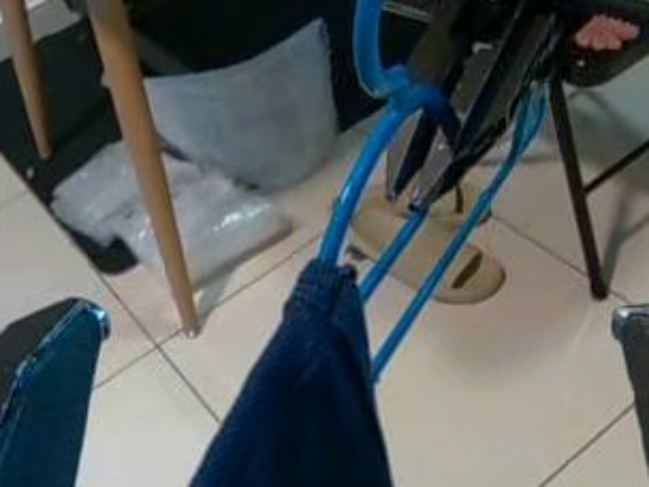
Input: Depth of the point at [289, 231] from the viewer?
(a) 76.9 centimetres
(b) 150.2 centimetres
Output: b
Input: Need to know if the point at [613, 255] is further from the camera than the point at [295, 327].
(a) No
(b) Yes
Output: b
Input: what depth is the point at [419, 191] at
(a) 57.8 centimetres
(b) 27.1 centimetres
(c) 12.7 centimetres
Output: b
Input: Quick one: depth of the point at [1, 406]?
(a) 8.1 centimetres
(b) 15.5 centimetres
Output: a
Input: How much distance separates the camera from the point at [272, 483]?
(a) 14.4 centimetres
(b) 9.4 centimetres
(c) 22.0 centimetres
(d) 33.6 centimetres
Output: a
